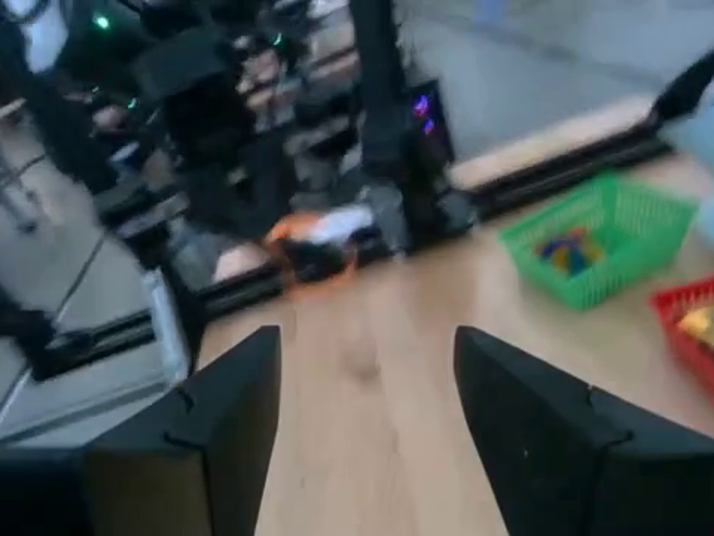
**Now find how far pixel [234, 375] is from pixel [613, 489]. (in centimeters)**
5.4 centimetres

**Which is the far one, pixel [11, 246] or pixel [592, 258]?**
pixel [11, 246]

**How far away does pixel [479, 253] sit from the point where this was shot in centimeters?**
61.3 centimetres

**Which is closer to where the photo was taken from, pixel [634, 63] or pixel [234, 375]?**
pixel [234, 375]

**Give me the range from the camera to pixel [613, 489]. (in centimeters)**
6.1 centimetres

